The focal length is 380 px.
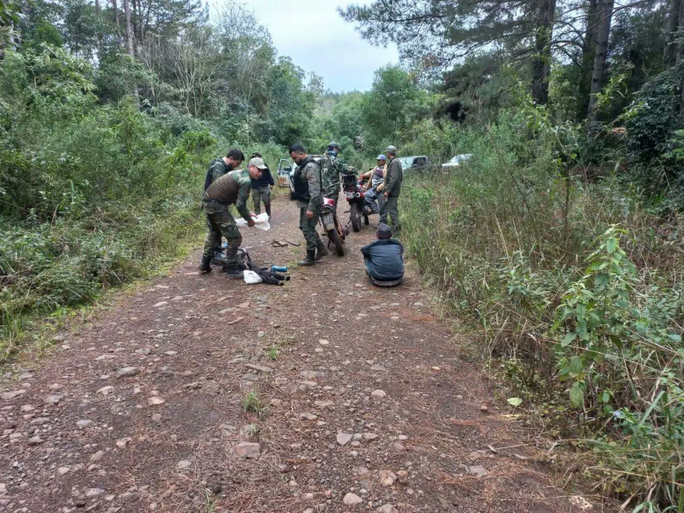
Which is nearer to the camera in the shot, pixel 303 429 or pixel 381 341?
pixel 303 429

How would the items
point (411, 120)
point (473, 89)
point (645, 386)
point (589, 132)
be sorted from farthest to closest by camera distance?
point (411, 120)
point (473, 89)
point (589, 132)
point (645, 386)

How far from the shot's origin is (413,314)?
15.1ft

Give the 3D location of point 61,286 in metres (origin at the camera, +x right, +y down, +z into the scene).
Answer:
(-3.11, 0.34, 4.24)

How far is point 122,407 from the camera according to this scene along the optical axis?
2.73 m

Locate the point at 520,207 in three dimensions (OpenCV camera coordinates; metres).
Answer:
(2.35, -0.65, 5.01)

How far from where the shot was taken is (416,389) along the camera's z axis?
3107 millimetres

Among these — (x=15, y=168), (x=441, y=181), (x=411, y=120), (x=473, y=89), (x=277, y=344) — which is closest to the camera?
(x=277, y=344)

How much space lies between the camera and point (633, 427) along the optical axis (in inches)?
79.7

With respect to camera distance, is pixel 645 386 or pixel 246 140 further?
pixel 246 140

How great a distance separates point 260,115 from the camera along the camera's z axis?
24.6 metres

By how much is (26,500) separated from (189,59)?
23760 mm

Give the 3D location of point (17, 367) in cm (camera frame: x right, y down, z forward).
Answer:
(-268, 92, 315)

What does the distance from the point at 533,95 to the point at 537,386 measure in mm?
10759

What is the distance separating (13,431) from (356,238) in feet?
21.7

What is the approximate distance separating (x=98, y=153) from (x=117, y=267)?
9.75 ft

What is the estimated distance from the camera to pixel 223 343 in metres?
3.71

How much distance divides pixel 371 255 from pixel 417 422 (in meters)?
3.10

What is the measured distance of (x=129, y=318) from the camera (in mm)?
4181

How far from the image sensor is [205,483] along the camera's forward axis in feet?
6.90

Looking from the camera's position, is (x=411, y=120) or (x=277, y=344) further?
(x=411, y=120)

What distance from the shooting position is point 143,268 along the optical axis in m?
5.47

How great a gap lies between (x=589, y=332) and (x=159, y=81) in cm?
2347
